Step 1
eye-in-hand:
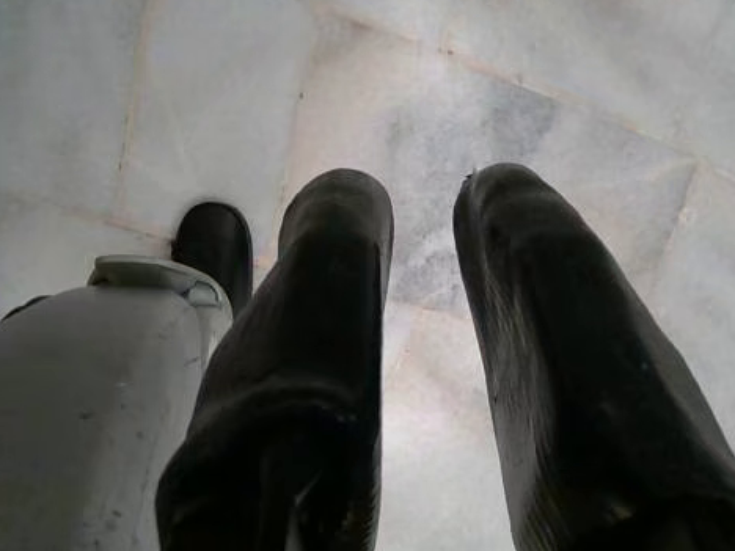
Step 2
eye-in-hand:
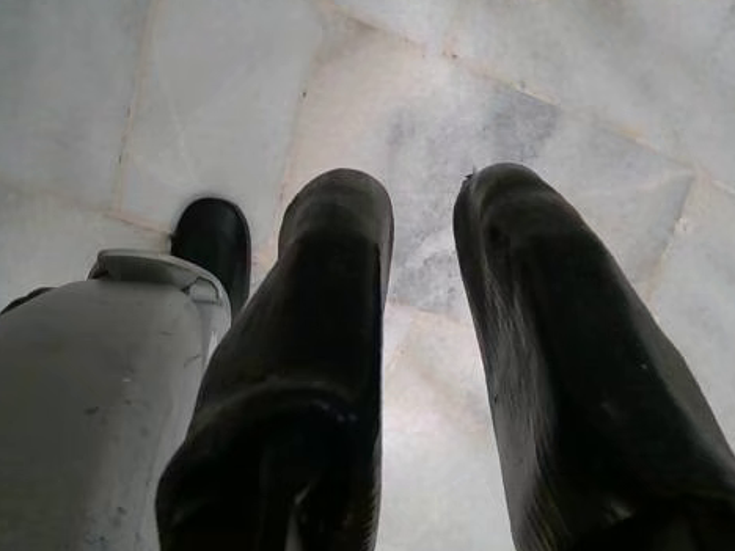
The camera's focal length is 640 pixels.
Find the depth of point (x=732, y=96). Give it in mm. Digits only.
683
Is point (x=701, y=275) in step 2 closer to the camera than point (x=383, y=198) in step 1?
no
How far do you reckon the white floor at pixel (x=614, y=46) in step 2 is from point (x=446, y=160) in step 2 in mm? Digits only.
219
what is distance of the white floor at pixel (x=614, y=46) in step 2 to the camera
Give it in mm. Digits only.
656
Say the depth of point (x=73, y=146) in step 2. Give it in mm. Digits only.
602
